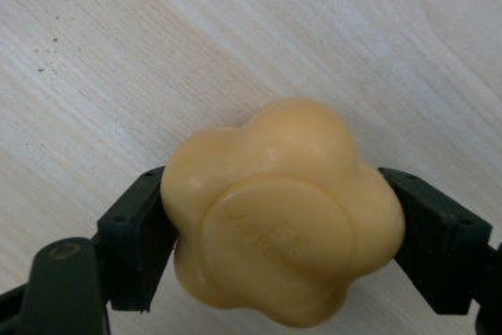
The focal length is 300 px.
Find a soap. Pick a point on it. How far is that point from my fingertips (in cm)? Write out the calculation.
Where the fingertips would meet: pixel (273, 184), depth ≈ 11.2 cm
Soap: pixel (285, 214), depth ≈ 6.5 cm
Ahead = object depth - fingertip depth = 6.5 - 11.2 = -4.7 cm
Right of the fingertips ≈ -0.1 cm
Down from the fingertips ≈ 0.3 cm
Total distance = √(ahead² + right² + down²) = √((-4.7)² + (-0.1)² + 0.3²) = 4.7 cm
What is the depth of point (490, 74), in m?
0.101
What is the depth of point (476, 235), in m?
0.065
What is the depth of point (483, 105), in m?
0.103
